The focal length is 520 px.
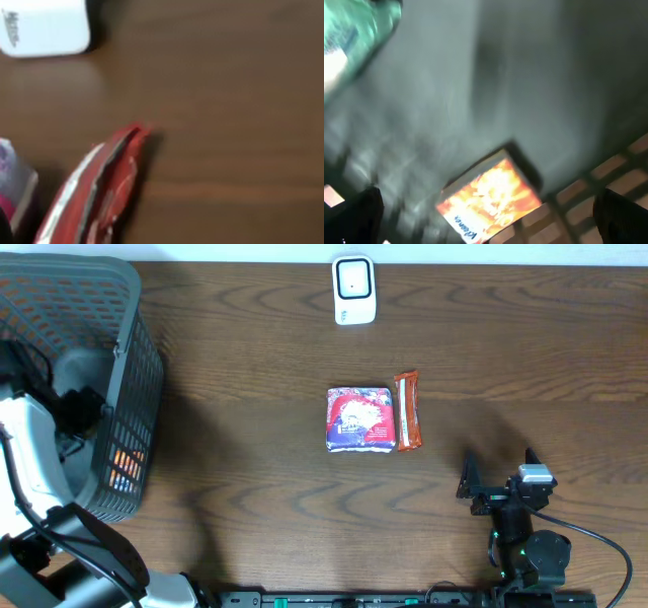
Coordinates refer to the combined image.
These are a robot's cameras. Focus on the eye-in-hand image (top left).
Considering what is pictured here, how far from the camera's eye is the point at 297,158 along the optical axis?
0.343 m

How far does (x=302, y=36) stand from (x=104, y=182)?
0.252m

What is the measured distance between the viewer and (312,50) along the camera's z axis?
44.8 centimetres

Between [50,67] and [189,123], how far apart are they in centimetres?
16.8

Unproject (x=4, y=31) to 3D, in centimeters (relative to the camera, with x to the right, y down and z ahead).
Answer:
(-14.0, -8.4, 49.4)

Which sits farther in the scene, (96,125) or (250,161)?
(96,125)

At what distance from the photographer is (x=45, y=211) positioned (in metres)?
0.345

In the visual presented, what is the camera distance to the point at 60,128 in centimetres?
41.7

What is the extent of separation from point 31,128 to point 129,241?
0.151 m

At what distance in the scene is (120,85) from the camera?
45.2cm

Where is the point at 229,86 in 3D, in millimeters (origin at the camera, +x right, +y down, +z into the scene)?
(56, -29, 423)

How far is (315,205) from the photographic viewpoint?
1.008ft

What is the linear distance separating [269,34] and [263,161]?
18.1 cm

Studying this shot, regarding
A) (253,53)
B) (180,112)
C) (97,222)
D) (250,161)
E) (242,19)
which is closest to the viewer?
(97,222)

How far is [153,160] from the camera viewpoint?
0.368m

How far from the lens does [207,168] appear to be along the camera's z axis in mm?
351

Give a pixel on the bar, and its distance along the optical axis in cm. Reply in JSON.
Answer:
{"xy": [83, 236], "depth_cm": 28.5}

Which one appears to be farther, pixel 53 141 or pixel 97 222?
pixel 53 141
